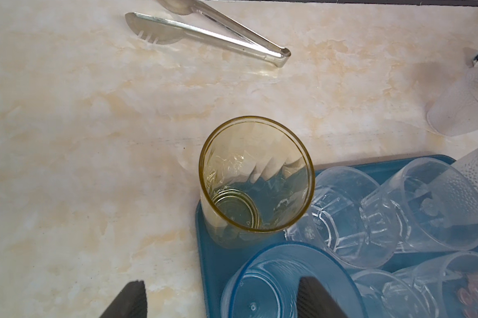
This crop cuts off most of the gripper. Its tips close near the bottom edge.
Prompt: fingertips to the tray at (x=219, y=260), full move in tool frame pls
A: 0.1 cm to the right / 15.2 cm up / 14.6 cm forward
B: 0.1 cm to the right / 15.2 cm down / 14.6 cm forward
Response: B: 0.1 cm to the right / 15.2 cm down / 14.6 cm forward

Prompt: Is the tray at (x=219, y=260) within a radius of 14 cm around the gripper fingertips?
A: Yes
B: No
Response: B: No

